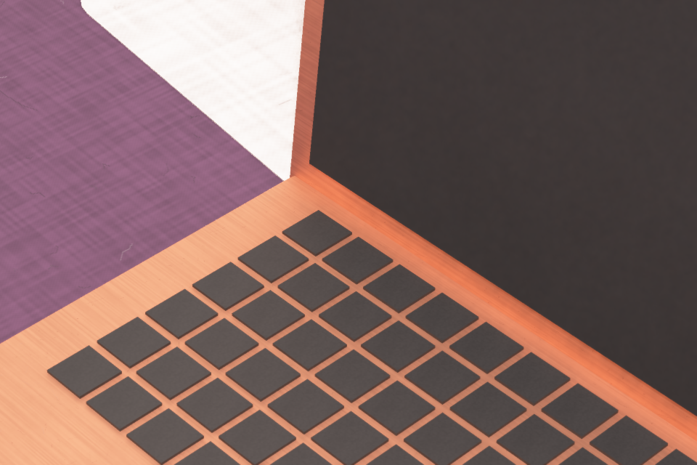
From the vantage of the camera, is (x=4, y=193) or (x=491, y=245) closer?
(x=491, y=245)

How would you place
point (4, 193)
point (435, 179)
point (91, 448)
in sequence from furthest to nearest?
point (4, 193) > point (435, 179) > point (91, 448)

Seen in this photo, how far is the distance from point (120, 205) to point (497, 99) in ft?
0.514

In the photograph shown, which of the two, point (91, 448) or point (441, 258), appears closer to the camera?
point (91, 448)

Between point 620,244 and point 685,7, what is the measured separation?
80 mm

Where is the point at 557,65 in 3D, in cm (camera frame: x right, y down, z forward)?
(5.9, -4.7, 62.3)

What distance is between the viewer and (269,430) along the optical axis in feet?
2.091

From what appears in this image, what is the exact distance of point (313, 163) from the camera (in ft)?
2.368

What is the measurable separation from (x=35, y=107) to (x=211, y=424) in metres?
0.191

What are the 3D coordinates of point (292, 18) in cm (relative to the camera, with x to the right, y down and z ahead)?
(-2.1, -8.1, 82.6)

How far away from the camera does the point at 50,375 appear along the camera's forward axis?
658mm

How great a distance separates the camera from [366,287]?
686 millimetres

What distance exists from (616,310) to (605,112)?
62 mm

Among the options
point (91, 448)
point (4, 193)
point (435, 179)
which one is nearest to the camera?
point (91, 448)

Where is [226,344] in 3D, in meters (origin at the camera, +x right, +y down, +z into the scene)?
(-0.037, 0.034, 0.666)

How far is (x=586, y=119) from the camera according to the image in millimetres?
622

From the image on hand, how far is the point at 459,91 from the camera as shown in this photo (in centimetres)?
65.7

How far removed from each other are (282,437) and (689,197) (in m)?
0.136

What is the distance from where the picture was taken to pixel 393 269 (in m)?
0.693

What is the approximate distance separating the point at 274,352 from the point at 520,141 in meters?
0.099

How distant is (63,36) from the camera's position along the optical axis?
81.9 centimetres

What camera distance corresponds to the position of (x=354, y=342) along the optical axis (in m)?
0.668
